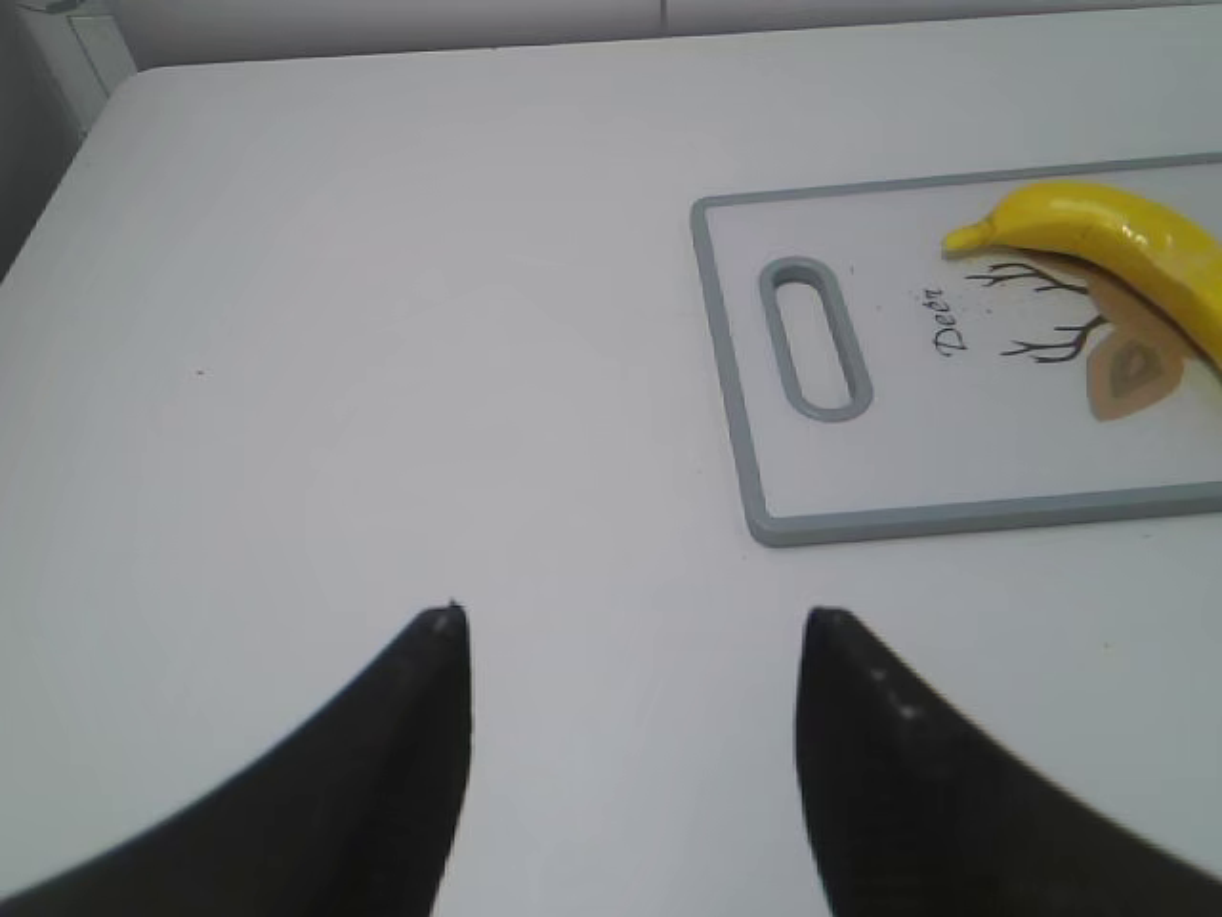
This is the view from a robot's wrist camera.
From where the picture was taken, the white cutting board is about 43.0 centimeters away.
